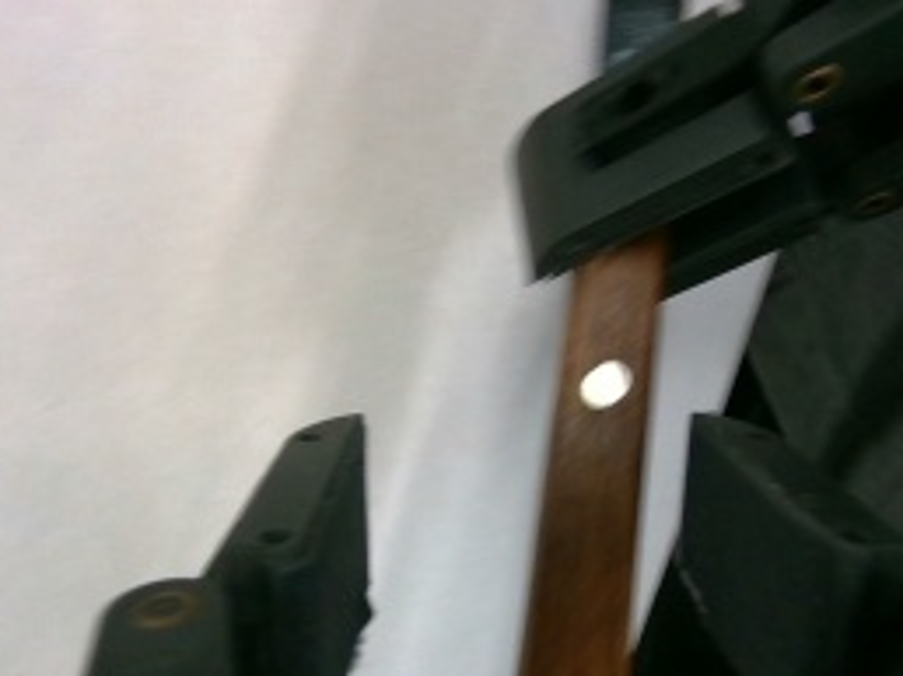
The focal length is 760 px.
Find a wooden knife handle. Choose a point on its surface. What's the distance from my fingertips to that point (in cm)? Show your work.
Where the fingertips would meet: at (529, 471), depth ≈ 11.4 cm
Wooden knife handle: at (575, 639), depth ≈ 10.6 cm
Ahead = object depth - fingertip depth = 10.6 - 11.4 = -0.8 cm
Right of the fingertips ≈ 0.6 cm
Down from the fingertips ≈ 2.3 cm
Total distance = sqrt(ahead^2 + right^2 + down^2) = sqrt((-0.8)^2 + 0.6^2 + 2.3^2) = 2.5 cm
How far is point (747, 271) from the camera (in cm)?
19.0
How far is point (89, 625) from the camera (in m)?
0.163
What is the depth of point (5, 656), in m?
0.160
